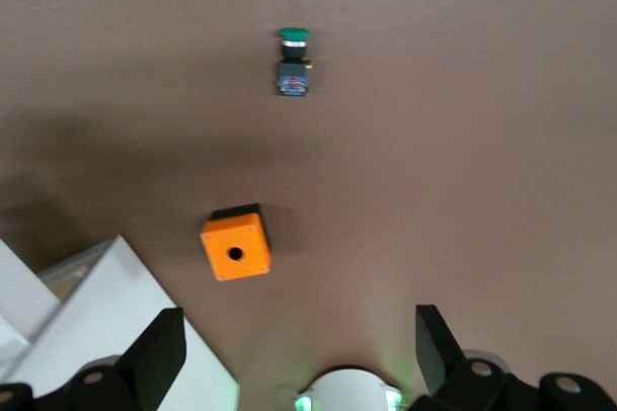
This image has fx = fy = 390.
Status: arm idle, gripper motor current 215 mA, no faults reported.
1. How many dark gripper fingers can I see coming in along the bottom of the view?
There are two gripper fingers.
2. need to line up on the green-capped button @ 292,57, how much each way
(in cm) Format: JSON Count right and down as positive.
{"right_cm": -2.7, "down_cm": -15.8}
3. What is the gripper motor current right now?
The gripper motor current is 215 mA.
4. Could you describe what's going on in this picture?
A robot gripper is looking down at a plain brownish surface holding a small push button with a green cap and an orange box with a black back and a round hole in its face. Part of a white box shows at the lower left. Dark gripper fingers and a white rounded part with glowing green lights come in from the bottom edge.
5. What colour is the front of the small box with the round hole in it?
Bright orange.
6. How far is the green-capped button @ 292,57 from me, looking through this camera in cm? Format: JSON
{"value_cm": 47.2}
